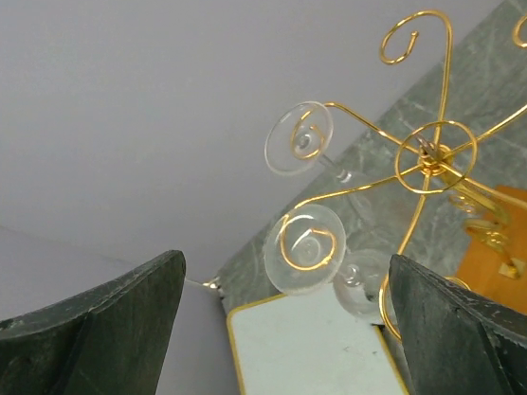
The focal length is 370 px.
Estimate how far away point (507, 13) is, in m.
0.632
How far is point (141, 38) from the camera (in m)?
0.467
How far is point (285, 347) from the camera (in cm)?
53.4
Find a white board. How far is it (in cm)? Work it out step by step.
Position in the image: (318, 376)
Edges: (241, 389), (391, 360)
Span in the image = sqrt((391 - 241)^2 + (389 - 360)^2) = 153 px
True span: about 20.9 cm
Depth = focal length * true span / span in the image = 370 * 20.9 / 153 = 50.5 cm
